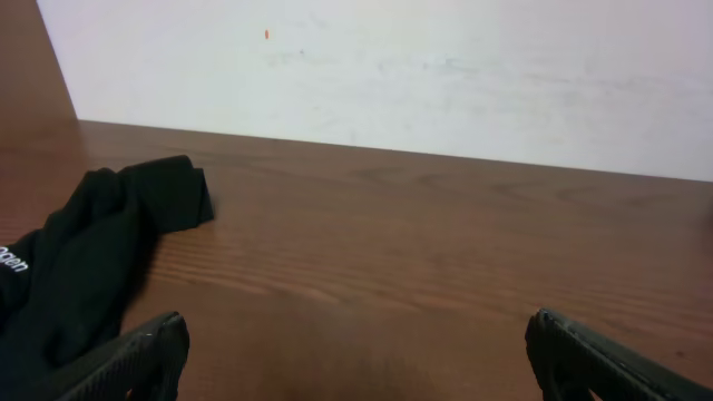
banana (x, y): Not in frame.
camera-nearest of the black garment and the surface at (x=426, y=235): The black garment.
